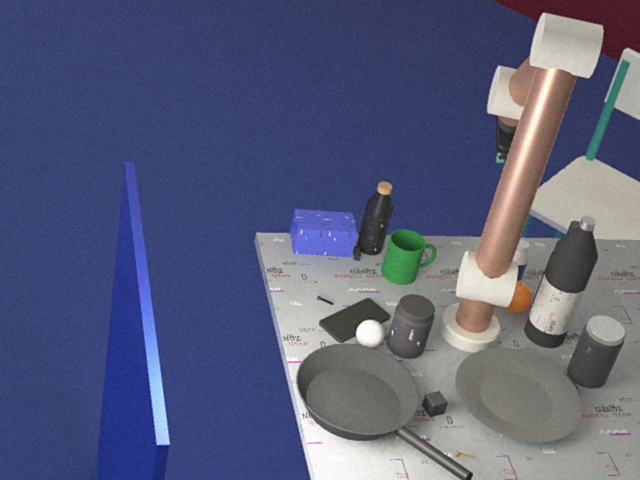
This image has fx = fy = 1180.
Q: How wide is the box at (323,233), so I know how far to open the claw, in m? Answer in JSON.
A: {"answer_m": 0.10}
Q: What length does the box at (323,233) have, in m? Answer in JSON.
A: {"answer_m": 0.15}
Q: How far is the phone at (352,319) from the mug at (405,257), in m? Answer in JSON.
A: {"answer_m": 0.19}
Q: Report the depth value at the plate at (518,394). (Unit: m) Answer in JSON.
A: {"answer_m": 2.37}
